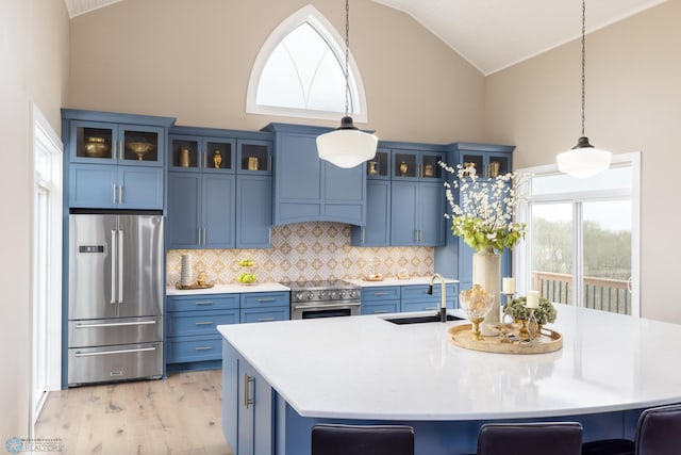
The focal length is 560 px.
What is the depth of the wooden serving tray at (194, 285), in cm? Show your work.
Edge pixels: (175, 286), (214, 285)
Physical size ≈ 39.8 cm
Size in the image = √((214 − 175)² + (286 − 285)²) = 39 px
Distance from the camera = focal length × physical size ÷ size in the image = 560 × 39.8 ÷ 39 = 571.5 cm
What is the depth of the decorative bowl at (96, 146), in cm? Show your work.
Edge pixels: (84, 146), (107, 146)
Physical size ≈ 20.9 cm
Size in the image = 107 − 84 = 23 px
Distance from the camera = focal length × physical size ÷ size in the image = 560 × 20.9 ÷ 23 = 508.9 cm
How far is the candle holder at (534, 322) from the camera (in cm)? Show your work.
Edge pixels: (529, 309), (536, 338)
Physical size ≈ 15.9 cm
Size in the image = √((536 − 529)² + (338 − 309)²) = 30 px
Distance from the camera = focal length × physical size ÷ size in the image = 560 × 15.9 ÷ 30 = 296.8 cm
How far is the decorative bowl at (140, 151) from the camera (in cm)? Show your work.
Edge pixels: (124, 149), (157, 150)
Physical size ≈ 31.4 cm
Size in the image = √((157 − 124)² + (150 − 149)²) = 33 px
Distance from the camera = focal length × physical size ÷ size in the image = 560 × 31.4 ÷ 33 = 532.8 cm
